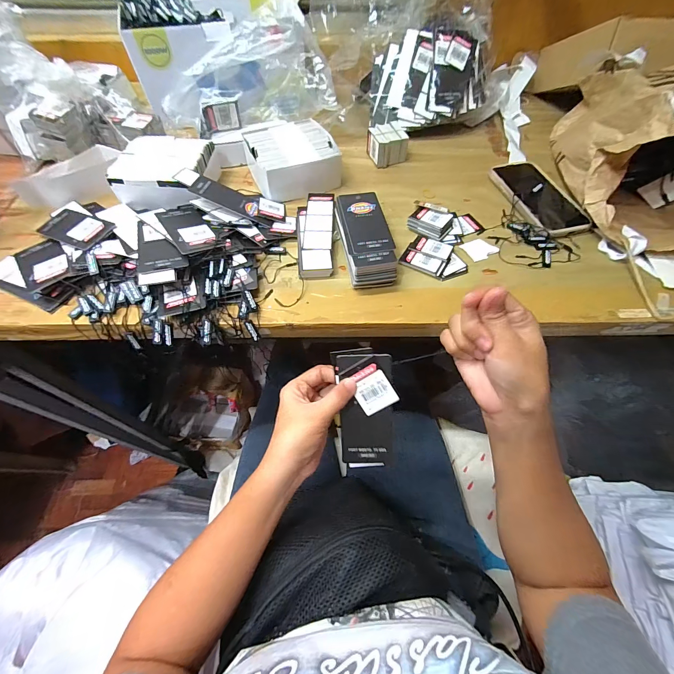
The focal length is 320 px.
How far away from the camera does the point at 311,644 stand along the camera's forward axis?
210 millimetres

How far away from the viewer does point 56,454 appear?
1.03 meters

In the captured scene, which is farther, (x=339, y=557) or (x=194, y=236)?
(x=194, y=236)

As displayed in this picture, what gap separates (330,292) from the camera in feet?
1.23

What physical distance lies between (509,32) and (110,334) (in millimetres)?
851

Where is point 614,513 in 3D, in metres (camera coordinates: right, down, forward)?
(0.447, 0.284, 0.509)

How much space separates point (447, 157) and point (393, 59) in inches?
7.49

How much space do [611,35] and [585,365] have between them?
2.099 ft

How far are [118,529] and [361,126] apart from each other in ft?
3.01

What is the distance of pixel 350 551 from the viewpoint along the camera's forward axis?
0.28m

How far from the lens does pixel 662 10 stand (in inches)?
23.37

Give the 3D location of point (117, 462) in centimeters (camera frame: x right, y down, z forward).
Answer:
(-74.4, 42.5, 107.3)

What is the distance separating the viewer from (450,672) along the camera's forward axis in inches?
7.43

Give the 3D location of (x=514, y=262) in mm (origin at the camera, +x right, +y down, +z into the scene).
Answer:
(227, -95, 405)

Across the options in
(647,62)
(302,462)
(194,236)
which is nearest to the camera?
(302,462)

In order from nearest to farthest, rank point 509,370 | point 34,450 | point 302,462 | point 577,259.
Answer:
point 509,370, point 302,462, point 577,259, point 34,450

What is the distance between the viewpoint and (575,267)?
0.40 meters

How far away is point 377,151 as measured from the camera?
49.5 cm

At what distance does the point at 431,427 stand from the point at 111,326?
1.464ft

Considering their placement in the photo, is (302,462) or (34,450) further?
(34,450)

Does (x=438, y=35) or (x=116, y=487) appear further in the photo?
(x=116, y=487)

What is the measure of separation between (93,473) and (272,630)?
1.12 meters

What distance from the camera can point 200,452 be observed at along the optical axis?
1.02 meters
